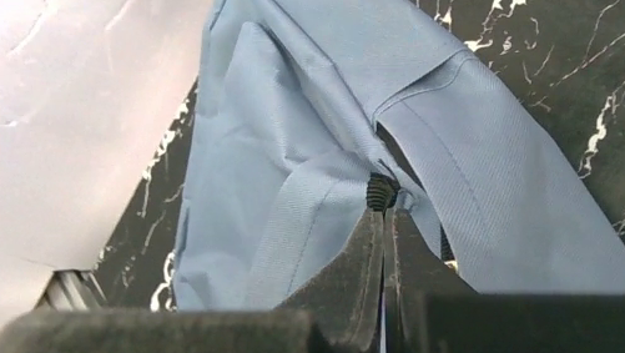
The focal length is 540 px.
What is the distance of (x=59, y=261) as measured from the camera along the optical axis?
2.188 feet

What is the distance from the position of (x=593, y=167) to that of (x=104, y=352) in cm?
33.8

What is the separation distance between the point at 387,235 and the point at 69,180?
1.843 feet

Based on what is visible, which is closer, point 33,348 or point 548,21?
point 33,348

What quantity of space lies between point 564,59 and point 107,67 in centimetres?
43.3

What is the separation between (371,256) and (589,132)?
0.274m

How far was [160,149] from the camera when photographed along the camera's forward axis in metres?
0.606

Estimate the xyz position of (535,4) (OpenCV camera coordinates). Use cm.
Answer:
(15.6, -12.1, 35.5)

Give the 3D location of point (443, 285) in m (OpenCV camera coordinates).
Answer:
(0.022, 0.018, 0.088)

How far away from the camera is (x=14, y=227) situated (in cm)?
61.0

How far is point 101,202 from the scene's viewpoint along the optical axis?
63.9cm

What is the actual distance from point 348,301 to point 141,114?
22.11 inches

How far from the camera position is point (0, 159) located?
55.9 cm

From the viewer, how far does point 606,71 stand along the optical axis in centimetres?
31.8

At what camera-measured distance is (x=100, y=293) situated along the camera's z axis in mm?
634

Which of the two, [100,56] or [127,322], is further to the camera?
[100,56]

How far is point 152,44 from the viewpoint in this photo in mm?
576

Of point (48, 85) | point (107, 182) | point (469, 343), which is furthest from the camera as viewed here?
point (107, 182)

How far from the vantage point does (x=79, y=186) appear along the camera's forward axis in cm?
62.4

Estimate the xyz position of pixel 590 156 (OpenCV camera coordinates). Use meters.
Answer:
(0.174, -0.012, 0.317)

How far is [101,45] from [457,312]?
570 millimetres

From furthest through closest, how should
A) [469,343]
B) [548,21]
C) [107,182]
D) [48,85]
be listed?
[107,182] → [48,85] → [548,21] → [469,343]

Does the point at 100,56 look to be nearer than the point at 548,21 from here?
No
